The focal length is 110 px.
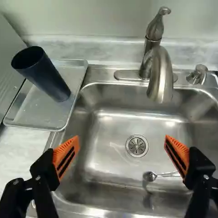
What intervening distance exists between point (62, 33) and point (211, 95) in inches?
25.08

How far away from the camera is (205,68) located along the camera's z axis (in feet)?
1.16

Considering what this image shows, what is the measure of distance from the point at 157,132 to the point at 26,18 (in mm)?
734

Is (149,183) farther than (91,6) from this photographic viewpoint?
Yes

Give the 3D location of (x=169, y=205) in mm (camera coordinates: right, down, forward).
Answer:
(216, 349, 351)

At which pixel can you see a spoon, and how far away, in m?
(150, 177), 0.454 m

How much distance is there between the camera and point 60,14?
1.342ft

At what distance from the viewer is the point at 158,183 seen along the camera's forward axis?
436 mm

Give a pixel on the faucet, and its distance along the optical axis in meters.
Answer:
(160, 72), 0.197 meters

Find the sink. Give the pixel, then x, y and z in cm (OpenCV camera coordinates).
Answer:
(103, 149), at (-2.5, 20.3, 53.9)

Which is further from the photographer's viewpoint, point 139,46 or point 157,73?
point 139,46

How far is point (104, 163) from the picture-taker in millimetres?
509

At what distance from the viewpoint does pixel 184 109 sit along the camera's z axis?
481 mm

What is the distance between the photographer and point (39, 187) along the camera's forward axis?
0.327 ft

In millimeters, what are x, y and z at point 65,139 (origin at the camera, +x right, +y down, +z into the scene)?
(-148, 105, 389)

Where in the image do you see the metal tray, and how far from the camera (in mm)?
(35, 113), 433 mm

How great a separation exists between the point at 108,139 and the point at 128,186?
220mm

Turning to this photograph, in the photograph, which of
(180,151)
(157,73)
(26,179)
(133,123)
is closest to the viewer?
(180,151)

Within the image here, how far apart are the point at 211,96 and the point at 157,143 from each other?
0.30 metres

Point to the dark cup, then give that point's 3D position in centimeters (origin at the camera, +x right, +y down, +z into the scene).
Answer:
[43, 73], at (-17.7, -9.5, 31.9)

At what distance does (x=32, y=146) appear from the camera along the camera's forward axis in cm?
37.7

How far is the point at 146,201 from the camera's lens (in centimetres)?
37.3
